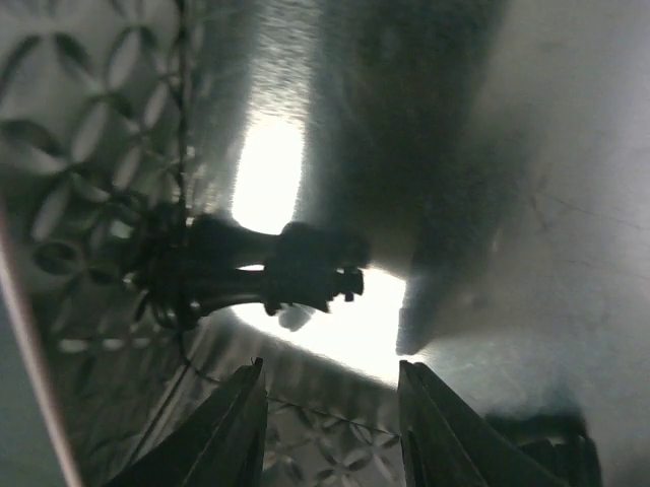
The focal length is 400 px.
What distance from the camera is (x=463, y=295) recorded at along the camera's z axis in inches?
3.83

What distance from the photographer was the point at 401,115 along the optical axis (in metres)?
0.077

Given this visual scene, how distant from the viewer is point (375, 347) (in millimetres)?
109

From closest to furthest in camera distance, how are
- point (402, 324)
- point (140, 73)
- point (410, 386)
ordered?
point (140, 73) < point (410, 386) < point (402, 324)

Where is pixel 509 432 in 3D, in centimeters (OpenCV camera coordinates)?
(5.7, 5.7, 11.8)

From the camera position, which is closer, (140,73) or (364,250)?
(140,73)

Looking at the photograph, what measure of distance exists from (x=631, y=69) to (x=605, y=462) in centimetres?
11.3

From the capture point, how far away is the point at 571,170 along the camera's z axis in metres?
0.077

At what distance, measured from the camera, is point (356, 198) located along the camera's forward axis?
8.7 cm

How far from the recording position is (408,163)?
0.082m

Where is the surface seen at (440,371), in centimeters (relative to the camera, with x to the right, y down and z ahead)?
(3.3, 3.6, 11.1)

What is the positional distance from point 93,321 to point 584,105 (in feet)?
0.309

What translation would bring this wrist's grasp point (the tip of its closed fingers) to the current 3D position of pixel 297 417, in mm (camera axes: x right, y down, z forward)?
(-10, 20, 25)

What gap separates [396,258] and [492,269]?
22 mm

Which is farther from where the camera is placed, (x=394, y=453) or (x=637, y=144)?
(x=394, y=453)

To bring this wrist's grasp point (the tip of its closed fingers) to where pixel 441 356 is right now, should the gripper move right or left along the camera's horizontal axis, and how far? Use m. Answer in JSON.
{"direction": "right", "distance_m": 0.030}

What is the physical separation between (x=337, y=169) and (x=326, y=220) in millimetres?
12

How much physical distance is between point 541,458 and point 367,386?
0.054 m

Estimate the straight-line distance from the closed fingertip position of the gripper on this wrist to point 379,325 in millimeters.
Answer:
20

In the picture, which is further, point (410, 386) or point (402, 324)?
point (402, 324)

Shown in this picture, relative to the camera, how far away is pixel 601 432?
0.111m

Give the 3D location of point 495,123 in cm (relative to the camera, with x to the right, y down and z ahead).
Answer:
(3.3, -2.3, 7.5)

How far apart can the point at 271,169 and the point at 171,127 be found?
0.021 m

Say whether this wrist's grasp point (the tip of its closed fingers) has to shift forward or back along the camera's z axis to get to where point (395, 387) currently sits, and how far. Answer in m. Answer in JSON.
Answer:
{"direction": "forward", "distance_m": 0.020}

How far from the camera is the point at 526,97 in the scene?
0.234ft

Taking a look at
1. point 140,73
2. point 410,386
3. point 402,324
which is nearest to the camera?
point 140,73

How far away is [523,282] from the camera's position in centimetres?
9.3
